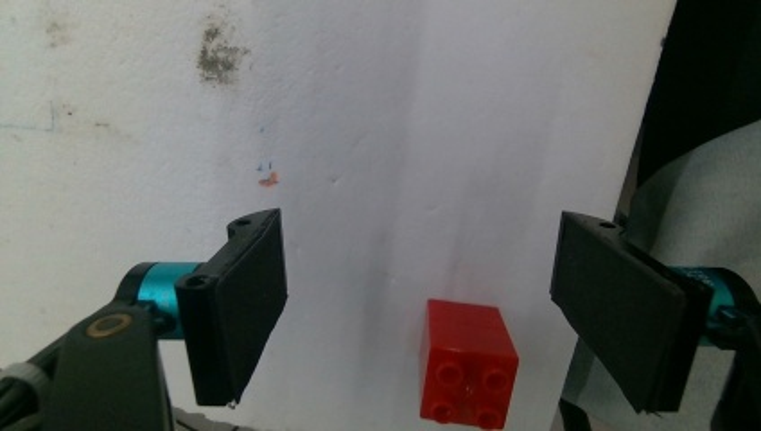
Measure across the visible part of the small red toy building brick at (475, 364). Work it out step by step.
True size ≈ 3.2 cm
Opposite edges: (426, 361), (518, 367)
Size in the image = √((518 - 426)² + (367 - 361)²) = 92 px
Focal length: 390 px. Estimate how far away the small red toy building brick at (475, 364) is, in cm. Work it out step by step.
Distance = focal length · true size / size in the image = 390 · 3.2 / 92 = 13.6 cm
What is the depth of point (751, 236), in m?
0.19
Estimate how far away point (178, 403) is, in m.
0.20
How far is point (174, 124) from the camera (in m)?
0.16
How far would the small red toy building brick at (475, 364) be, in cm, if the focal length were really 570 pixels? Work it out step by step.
Distance = focal length · true size / size in the image = 570 · 3.2 / 92 = 19.8 cm
